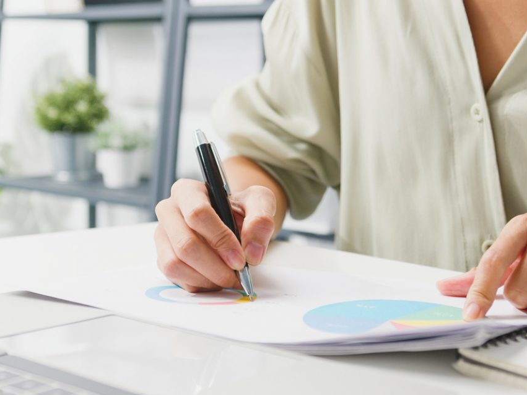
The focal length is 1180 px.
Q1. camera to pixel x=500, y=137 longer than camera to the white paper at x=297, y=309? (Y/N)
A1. Y

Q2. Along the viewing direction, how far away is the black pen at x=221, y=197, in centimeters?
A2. 80 centimeters

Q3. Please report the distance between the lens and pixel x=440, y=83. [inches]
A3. 40 inches

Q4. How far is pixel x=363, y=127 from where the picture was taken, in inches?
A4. 43 inches

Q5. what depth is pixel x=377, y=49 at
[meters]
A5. 1.05 meters

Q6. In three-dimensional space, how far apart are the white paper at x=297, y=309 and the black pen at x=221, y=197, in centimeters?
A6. 13 centimeters

